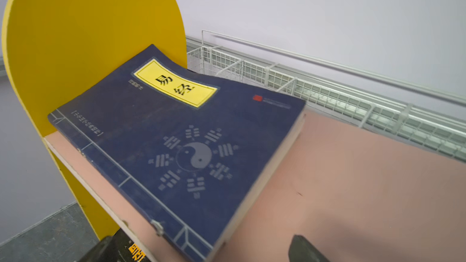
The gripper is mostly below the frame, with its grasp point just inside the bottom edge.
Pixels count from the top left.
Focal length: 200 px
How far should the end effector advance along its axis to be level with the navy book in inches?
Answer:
2.4
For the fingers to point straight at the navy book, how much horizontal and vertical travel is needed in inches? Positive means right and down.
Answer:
-0.6, -0.4
